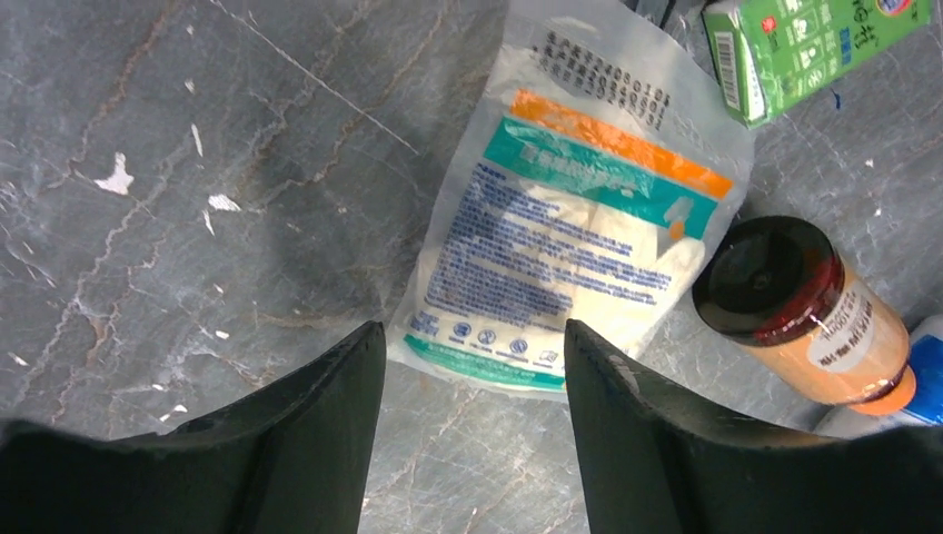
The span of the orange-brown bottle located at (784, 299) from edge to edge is 41 millimeters.
